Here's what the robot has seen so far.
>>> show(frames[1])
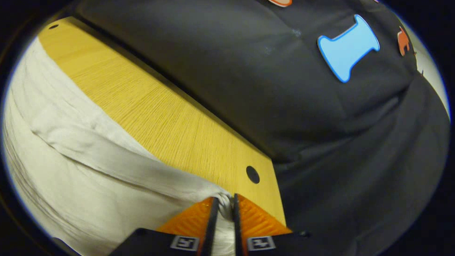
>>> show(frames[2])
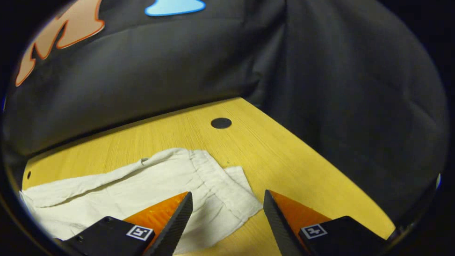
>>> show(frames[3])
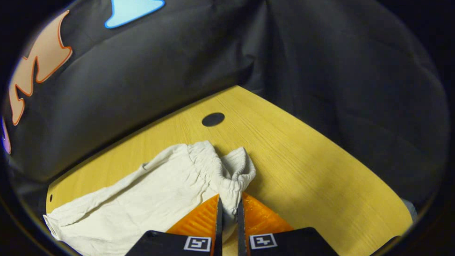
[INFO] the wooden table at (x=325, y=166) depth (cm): 16.6
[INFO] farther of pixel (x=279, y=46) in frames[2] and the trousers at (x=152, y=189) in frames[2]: pixel (x=279, y=46) in frames[2]
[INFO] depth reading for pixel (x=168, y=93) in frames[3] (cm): 37.8
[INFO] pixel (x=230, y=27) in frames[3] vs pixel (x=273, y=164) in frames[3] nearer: pixel (x=273, y=164) in frames[3]
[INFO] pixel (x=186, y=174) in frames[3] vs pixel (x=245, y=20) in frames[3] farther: pixel (x=245, y=20) in frames[3]
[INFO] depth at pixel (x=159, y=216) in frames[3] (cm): 14.1
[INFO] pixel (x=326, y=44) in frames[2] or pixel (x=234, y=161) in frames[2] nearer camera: pixel (x=234, y=161) in frames[2]
